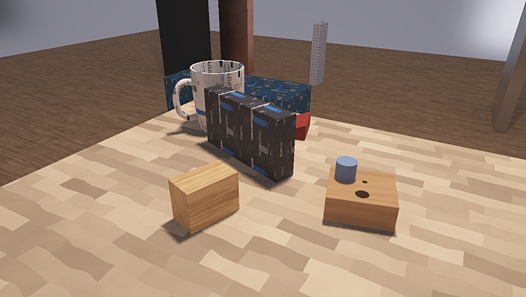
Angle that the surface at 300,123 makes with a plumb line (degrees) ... 70
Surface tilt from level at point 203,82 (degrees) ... 89
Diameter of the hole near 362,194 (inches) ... 0.6
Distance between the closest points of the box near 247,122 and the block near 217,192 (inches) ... 2.7
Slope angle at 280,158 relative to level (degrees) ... 90
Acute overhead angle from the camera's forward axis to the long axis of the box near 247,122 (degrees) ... 41
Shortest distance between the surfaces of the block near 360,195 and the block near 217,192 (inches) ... 3.7
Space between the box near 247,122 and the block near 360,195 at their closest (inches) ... 2.0
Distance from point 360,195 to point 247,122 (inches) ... 6.6
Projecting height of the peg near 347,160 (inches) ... 0.8
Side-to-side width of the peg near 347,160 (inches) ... 0.9
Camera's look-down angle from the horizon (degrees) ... 27
